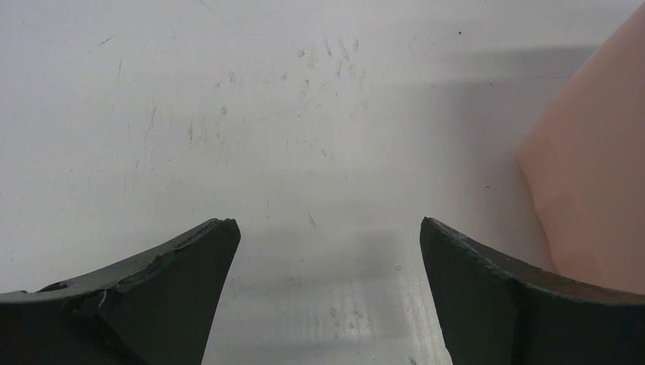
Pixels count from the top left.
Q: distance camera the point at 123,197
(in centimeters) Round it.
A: 21
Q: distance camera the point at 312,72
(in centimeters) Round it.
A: 23
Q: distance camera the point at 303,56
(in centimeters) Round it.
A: 24
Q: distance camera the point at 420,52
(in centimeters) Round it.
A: 24
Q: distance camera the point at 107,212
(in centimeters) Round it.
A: 20
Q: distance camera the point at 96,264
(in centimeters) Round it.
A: 19
